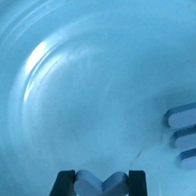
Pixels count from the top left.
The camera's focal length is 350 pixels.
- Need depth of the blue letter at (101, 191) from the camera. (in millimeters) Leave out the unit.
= 153
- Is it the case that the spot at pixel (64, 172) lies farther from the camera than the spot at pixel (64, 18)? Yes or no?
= no
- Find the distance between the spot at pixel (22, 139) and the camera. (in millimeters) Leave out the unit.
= 219
